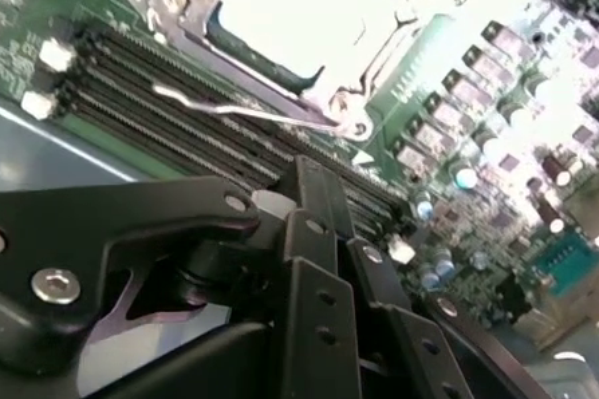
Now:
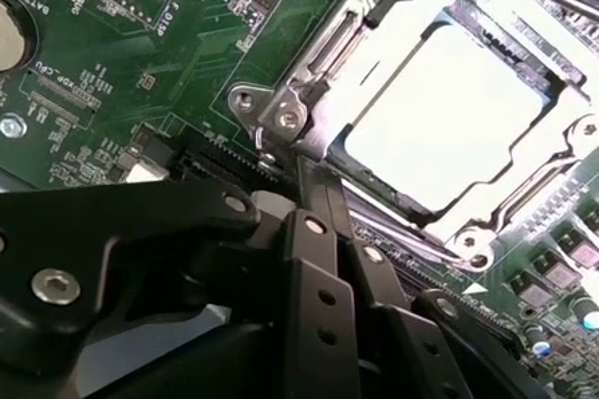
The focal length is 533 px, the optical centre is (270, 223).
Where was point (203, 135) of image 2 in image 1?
[108, 24]
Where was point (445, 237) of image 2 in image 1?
[322, 104]
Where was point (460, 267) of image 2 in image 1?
[344, 135]
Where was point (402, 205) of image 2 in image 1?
[283, 78]
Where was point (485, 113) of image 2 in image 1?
out of view
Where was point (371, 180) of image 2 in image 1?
[254, 57]
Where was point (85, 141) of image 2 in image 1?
[13, 35]
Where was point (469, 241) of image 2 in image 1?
[343, 107]
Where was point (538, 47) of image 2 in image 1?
out of view
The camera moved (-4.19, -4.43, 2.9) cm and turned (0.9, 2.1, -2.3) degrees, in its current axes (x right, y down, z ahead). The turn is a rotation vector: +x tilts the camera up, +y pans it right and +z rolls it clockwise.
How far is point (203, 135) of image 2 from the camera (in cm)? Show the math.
Same point in image 1: (108, 24)
Lens distortion: small
With the camera's turn undone = (108, 24) rotated by (-0.9, -2.1, 2.3) degrees = (95, 24)
Disparity in y = 24 - 135 = -111 px
Pixels from centre = 24 - 223 = -199 px
Depth = (focal length * move down - pixels from centre * move ahead) / disparity = (533 * (-4.43) - (-199) * 2.9) / (-111) = (-2361.19 - (-577.1)) / (-111) = -1784.09 / (-111) = 16.1 cm
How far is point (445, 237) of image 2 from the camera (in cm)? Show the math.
Same point in image 1: (322, 104)
Lens distortion: small
With the camera's turn undone = (322, 104) rotated by (-0.9, -2.1, 2.3) degrees = (307, 115)
Disparity in x = 307 - 445 = -138 px
Pixels from centre = 307 - 270 = 37 px
Depth = (focal length * move right - pixels from centre * move ahead) / disparity = (533 * (-4.19) - 37 * 2.9) / (-138) = (-2233.27 - 107.3) / (-138) = -2340.57 / (-138) = 17.0 cm
